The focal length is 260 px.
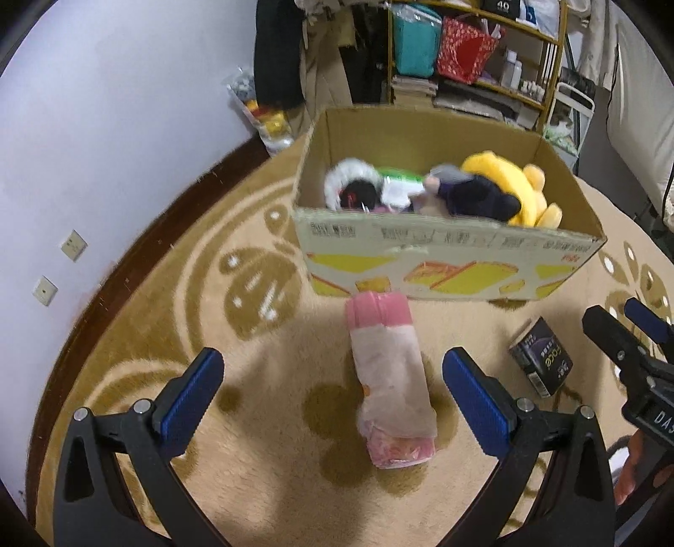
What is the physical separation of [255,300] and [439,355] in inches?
6.86

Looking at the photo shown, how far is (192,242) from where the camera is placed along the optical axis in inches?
11.46

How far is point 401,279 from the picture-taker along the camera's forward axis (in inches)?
7.50

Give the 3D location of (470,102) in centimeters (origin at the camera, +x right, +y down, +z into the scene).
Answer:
(58.1, -73.4, 81.1)

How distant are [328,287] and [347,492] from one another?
16.6cm

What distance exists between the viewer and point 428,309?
219 millimetres

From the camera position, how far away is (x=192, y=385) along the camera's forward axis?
77 mm

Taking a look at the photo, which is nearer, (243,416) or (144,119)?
(243,416)

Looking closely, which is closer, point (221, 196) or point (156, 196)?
point (156, 196)

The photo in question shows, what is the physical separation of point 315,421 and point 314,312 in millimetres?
93

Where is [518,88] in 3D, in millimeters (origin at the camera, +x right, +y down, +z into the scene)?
(781, -785, 663)

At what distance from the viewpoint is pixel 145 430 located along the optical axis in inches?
1.95

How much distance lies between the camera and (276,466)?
14.9 centimetres

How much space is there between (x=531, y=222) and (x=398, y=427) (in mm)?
161

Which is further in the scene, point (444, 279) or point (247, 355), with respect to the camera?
point (247, 355)

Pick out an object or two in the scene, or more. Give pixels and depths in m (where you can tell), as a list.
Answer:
- cardboard box (446, 261): 0.164 m
- white-furred doll (349, 185): 0.226 m
- dark plush (476, 197): 0.124 m
- clear wrapper (389, 378)
- yellow plush (505, 185): 0.138 m

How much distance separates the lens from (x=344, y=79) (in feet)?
2.747

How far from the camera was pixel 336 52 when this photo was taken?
736 millimetres
